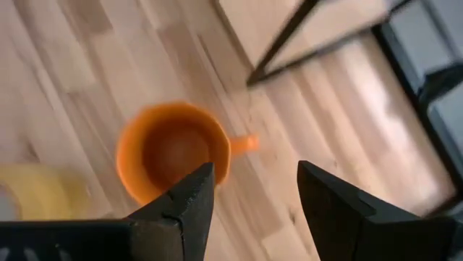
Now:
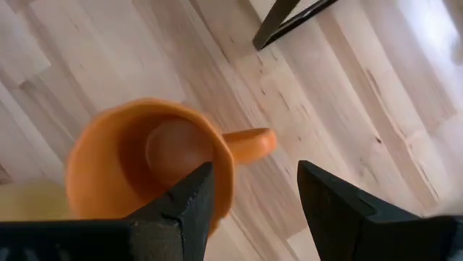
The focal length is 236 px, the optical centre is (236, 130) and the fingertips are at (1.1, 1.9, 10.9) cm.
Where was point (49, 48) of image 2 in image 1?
[97, 69]
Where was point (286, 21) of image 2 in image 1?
[270, 70]
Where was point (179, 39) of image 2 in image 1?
[193, 74]
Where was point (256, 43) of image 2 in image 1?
[248, 83]
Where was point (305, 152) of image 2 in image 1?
[280, 169]
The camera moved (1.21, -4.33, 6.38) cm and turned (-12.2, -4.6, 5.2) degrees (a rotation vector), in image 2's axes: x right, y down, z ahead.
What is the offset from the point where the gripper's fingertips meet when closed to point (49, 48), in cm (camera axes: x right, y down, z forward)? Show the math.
In image 1: (97, 69)
Lens distortion: small
With the camera's turn undone = (97, 69) rotated by (12.2, 4.6, -5.2) degrees = (105, 29)
Disparity in x = 105 − 49 = 56 px
Pixels from centre = 105 − 236 = -131 px
Depth = (focal length × move right − pixels from centre × move ahead) ÷ disparity = (236 × 1.21 − (-131) × 6.38) ÷ 56 = (285.56 − (-835.78)) ÷ 56 = 1121.34 ÷ 56 = 20.0 cm
Right of the camera ≈ -16.1 cm
Down from the camera ≈ -7.0 cm
From the fingertips = (right, down, depth) − fingertips = (-16.1, -7.0, 20.0) − (1.1, 1.9, 10.9) = (-17.2, -8.9, 9.1) cm
If I closed now, would that point be between the fingertips? no
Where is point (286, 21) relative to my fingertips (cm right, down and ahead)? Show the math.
In image 1: (270, 70)
Lens distortion: small
With the camera's turn undone = (270, 70) rotated by (12.2, 4.6, -5.2) degrees = (285, 7)
Disparity in y = 7 − 21 = -14 px
Pixels from centre = 7 − 130 = -123 px
Depth = (focal length × move down − pixels from centre × move ahead) ÷ disparity = (236 × (-4.33) − (-123) × 6.38) ÷ (-14) = (-1021.88 − (-784.74)) ÷ (-14) = -237.14 ÷ (-14) = 16.9 cm
Right of the camera = (x − centre x) × depth ÷ focal length = (286 − 236) × 16.9 ÷ 236 = 3.6 cm
Down from the camera = (y − centre y) × depth ÷ focal length = (21 − 130) × 16.9 ÷ 236 = -7.8 cm
From the fingertips = (right, down, depth) − fingertips = (3.6, -7.8, 16.9) − (1.1, 1.9, 10.9) = (2.5, -9.7, 6.0) cm
If I closed now, would that point be between the fingertips? no
